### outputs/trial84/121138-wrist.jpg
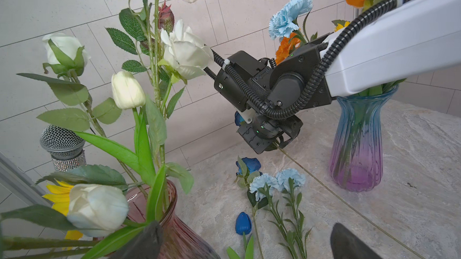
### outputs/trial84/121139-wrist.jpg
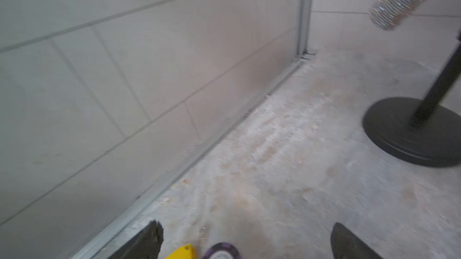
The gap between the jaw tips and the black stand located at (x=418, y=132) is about 26.2cm.
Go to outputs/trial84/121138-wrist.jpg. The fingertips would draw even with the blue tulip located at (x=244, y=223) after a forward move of 18.4cm.
